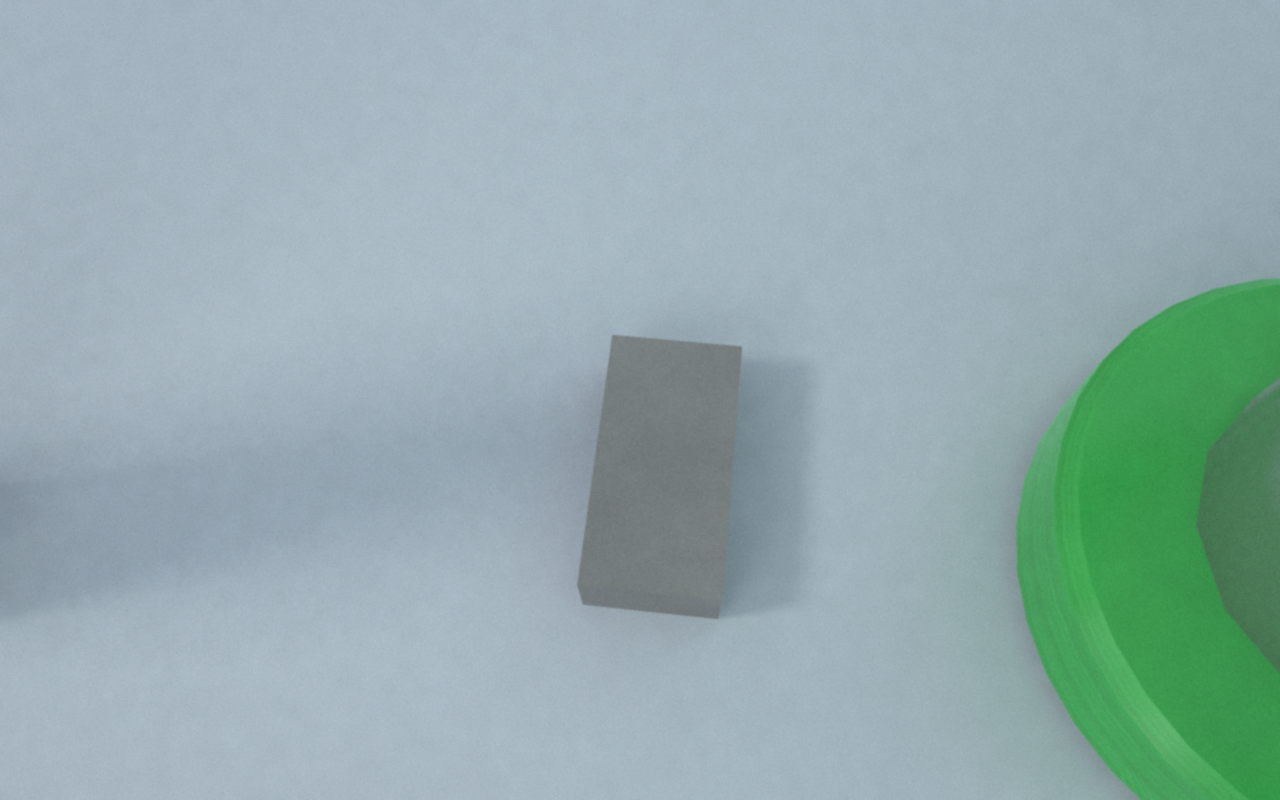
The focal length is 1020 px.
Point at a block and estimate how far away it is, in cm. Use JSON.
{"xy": [662, 478], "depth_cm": 24.7}
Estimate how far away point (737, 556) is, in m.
0.26
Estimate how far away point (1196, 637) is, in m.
0.21
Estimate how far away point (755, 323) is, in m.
0.29
